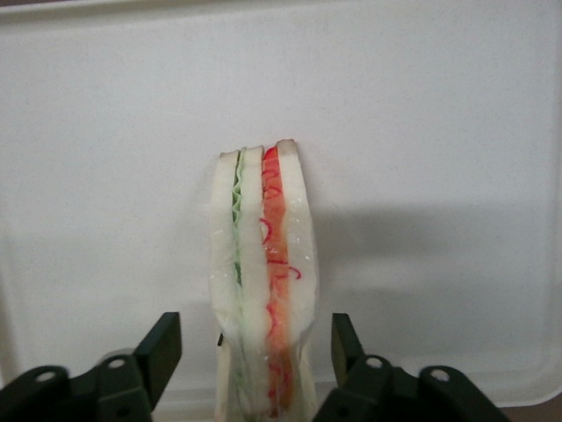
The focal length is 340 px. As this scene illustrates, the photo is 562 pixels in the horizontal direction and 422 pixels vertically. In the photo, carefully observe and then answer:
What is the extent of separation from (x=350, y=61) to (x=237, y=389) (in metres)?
0.181

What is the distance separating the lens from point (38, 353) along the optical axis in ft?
0.766

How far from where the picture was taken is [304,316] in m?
0.140

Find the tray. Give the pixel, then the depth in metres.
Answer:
(440, 131), 0.203 metres

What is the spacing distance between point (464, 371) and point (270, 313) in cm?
16.9

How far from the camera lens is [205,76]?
20.1 cm

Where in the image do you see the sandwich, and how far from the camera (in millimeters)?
[262, 272], 144 millimeters

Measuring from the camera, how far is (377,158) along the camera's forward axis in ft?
0.677

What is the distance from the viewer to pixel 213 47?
0.651ft

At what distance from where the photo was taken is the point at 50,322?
0.753 feet

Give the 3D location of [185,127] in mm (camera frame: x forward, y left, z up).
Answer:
(206, 59, 53)

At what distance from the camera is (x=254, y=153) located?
7.42 inches

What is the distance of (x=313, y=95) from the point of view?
0.202 meters

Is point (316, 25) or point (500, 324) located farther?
point (500, 324)

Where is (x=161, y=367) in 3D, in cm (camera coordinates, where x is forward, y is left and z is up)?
(12.9, 4.7, -5.8)

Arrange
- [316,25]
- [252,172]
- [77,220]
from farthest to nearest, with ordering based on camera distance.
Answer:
[77,220] > [316,25] > [252,172]

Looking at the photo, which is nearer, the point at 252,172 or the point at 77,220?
the point at 252,172

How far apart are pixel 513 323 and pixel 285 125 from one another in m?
0.196

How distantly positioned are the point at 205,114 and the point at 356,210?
0.109 m
